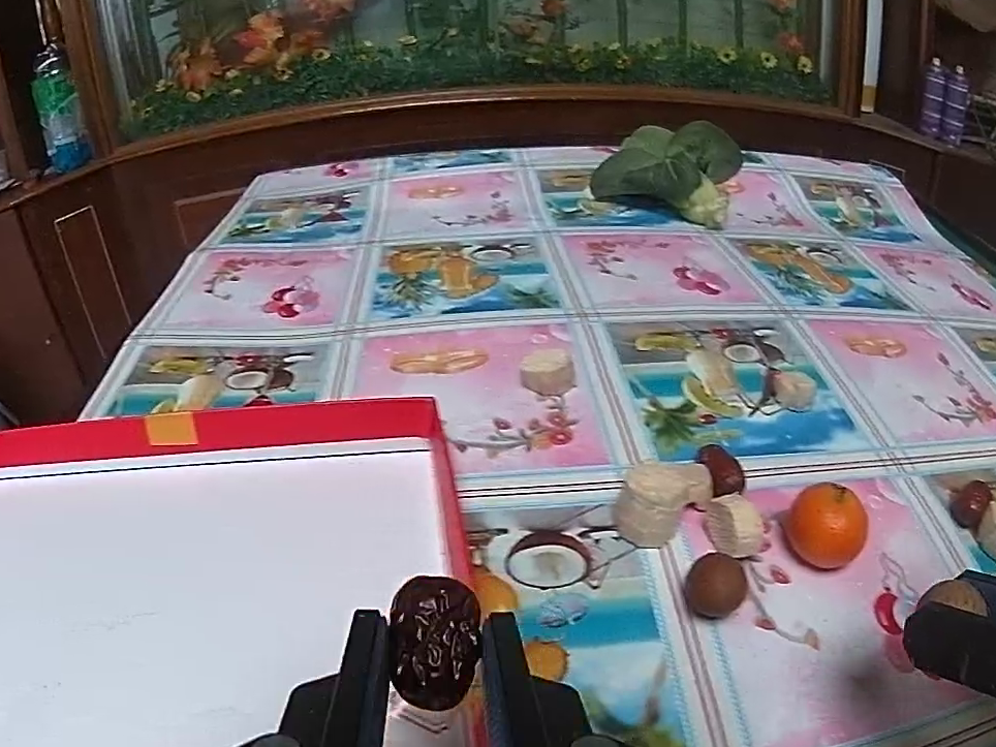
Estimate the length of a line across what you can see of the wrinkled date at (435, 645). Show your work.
Physical size ≈ 2.7 cm
Endpoints: (432, 577), (438, 711)
Apparent size = √((438 - 432)² + (711 - 577)²) = 134 px
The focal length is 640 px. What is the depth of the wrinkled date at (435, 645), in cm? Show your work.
Distance = focal length · physical size / apparent size = 640 · 2.7 / 134 = 12.9 cm
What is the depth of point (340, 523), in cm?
25.8
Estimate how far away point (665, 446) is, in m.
0.287
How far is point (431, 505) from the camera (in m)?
0.264
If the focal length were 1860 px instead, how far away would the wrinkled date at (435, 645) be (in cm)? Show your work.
Distance = focal length · physical size / apparent size = 1860 · 2.7 / 134 = 37.5 cm
